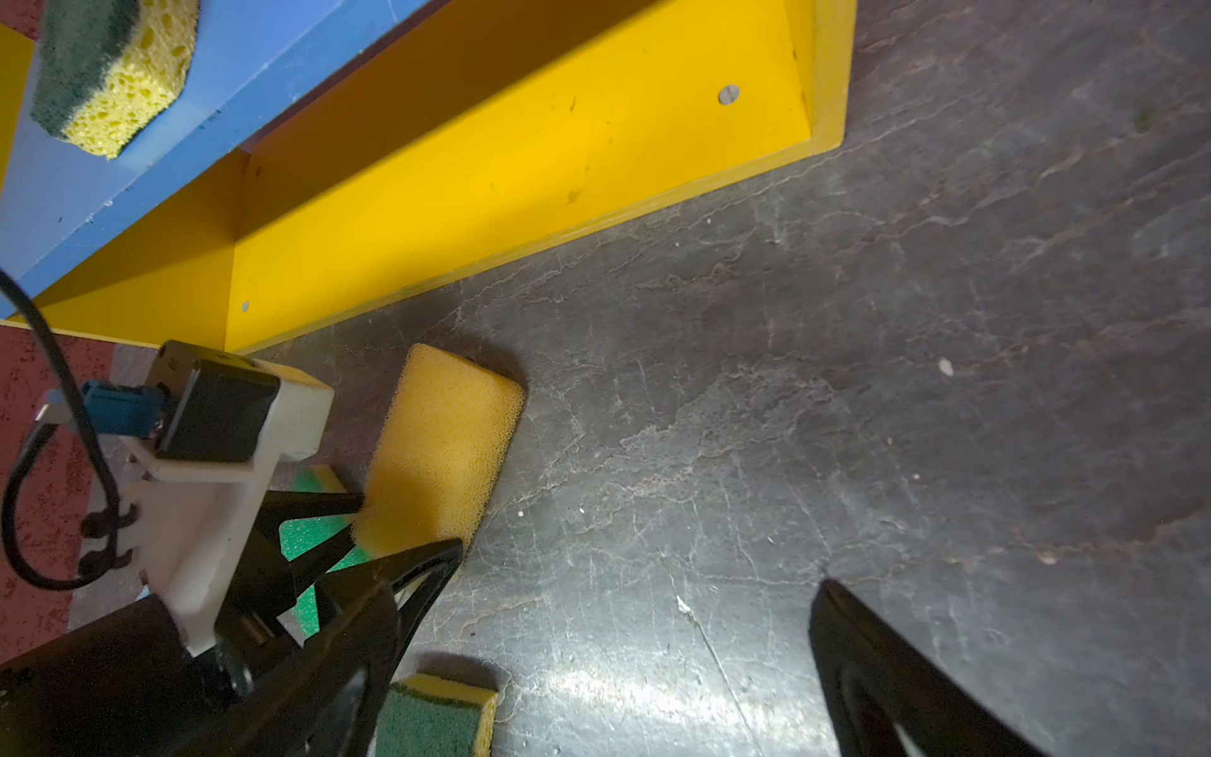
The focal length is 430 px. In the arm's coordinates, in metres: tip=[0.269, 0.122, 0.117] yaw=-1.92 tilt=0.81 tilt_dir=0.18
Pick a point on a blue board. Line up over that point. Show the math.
Blue board: pixel (271, 48)
Where the gripper would land: (713, 542)
Error right in the picture: about -0.093 m
Error up in the picture: about 0.147 m
Picture right, in the arm's axes = (cos(yaw), sin(yaw)) = (cos(-1.92), sin(-1.92)) = (-0.342, -0.940)
Picture up, in the arm's axes = (-sin(yaw), cos(yaw)) = (0.940, -0.342)
Move = error right * picture right + error up * picture up = -0.093 * (-0.342, -0.940) + 0.147 * (0.940, -0.342) = (0.170, 0.037) m
Goal = tip + move = (0.269, 0.122) + (0.170, 0.037) = (0.439, 0.159) m
Length of the move = sqrt(0.170^2 + 0.037^2) = 0.174 m
Lined up before moving (within 0.02 m)? 0.174 >= 0.02, so no
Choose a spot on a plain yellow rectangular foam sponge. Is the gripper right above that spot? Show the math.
Plain yellow rectangular foam sponge: pixel (456, 408)
Where the gripper would land: (713, 542)
Error right in the picture: about -0.129 m
Error up in the picture: about 0.058 m
Picture right, in the arm's axes = (cos(yaw), sin(yaw)) = (cos(-1.92), sin(-1.92)) = (-0.342, -0.940)
Picture up, in the arm's axes = (-sin(yaw), cos(yaw)) = (0.940, -0.342)
Move = error right * picture right + error up * picture up = -0.129 * (-0.342, -0.940) + 0.058 * (0.940, -0.342) = (0.099, 0.101) m
Goal = tip + move = (0.269, 0.122) + (0.099, 0.101) = (0.368, 0.223) m
Length of the move = sqrt(0.099^2 + 0.101^2) = 0.141 m
Lined up (within 0.02 m)? 0.141 >= 0.02, so no
